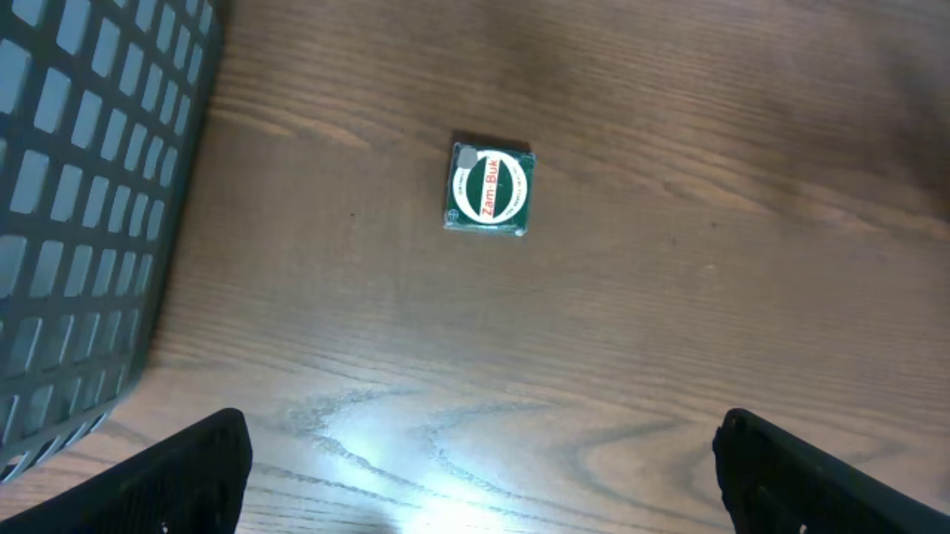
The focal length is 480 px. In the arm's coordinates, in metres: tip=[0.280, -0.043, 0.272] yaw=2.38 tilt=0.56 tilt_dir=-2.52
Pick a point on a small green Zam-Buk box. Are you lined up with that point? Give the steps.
Small green Zam-Buk box: pixel (489, 190)
Going straight down, the gripper lands at: (436, 345)
Gap right in the picture ≈ 0.037 m
Gap up in the picture ≈ 0.117 m
Picture right, in the arm's axes = (cos(yaw), sin(yaw)) = (cos(2.38), sin(2.38)) = (-0.724, 0.690)
Picture up, in the arm's axes = (-sin(yaw), cos(yaw)) = (-0.690, -0.724)
Move = gap right × picture right + gap up × picture up = 0.037 × (-0.724, 0.690) + 0.117 × (-0.690, -0.724) = (-0.108, -0.059) m
Target = tip + move = (0.280, -0.043) + (-0.108, -0.059) = (0.172, -0.102) m
Length of the move = √((-0.108)² + (-0.059)²) = 0.123 m
Lined up (within 0.02 m)? 0.123 ≥ 0.02, so no
